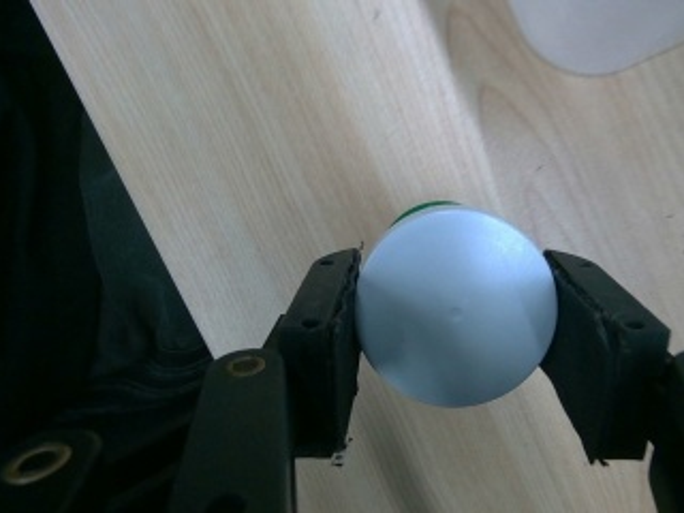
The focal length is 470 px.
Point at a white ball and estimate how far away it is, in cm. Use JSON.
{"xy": [456, 285], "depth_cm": 8.6}
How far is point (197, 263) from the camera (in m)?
0.17
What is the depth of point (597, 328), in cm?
7.5
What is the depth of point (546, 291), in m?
0.09
